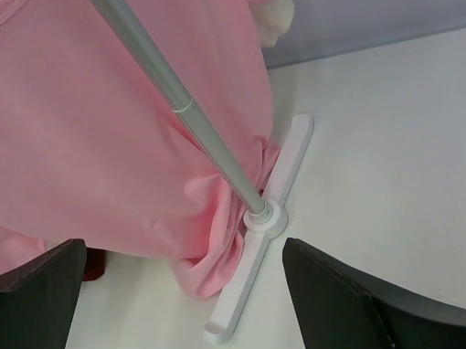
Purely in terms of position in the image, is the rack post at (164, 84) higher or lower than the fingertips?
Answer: Higher
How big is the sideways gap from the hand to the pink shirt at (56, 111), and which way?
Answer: Left by 114 mm
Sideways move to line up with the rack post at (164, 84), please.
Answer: Left by 16 mm
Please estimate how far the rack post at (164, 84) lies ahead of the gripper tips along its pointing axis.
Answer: Around 194 mm
